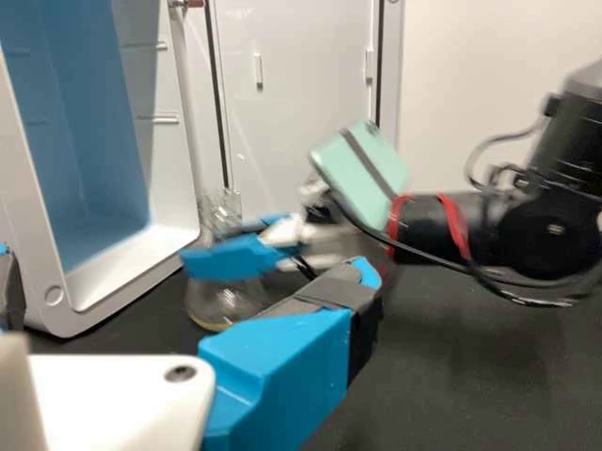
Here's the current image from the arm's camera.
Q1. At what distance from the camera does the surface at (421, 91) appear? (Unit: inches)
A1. 26.4 inches

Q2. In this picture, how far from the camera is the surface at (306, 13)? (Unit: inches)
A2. 20.6 inches

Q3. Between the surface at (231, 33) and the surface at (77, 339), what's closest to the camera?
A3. the surface at (77, 339)

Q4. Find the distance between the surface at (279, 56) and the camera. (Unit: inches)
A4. 21.3 inches

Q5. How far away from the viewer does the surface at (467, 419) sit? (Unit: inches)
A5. 12.4 inches

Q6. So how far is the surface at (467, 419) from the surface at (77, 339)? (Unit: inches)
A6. 14.5 inches

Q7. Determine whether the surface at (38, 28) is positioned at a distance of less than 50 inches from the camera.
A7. yes

